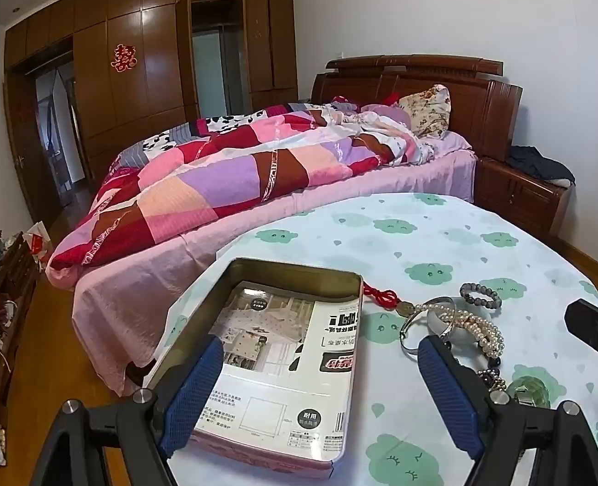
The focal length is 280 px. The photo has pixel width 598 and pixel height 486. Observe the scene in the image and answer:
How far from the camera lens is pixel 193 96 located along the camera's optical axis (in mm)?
2530

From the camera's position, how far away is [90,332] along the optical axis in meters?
0.644

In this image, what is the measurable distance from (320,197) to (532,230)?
3.677 ft

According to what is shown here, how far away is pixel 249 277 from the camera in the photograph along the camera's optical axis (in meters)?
0.330

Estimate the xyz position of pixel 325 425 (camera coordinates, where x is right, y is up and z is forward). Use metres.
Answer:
(0.019, -0.142, 0.187)

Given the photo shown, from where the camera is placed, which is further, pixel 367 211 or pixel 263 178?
pixel 263 178

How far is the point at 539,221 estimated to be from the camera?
1.030m

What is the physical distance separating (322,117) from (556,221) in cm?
139.5

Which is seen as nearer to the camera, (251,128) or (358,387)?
(358,387)

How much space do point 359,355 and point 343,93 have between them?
2501mm

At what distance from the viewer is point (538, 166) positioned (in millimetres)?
1063

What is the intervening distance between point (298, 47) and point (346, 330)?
3.679m

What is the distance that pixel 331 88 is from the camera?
240.8 centimetres

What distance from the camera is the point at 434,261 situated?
0.357 metres

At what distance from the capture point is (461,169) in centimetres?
124.7

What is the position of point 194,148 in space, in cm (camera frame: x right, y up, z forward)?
(-42.7, 38.6, 104.8)

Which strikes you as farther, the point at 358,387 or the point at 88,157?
the point at 88,157

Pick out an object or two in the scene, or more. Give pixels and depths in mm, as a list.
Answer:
- tin [271,358]: 249 mm
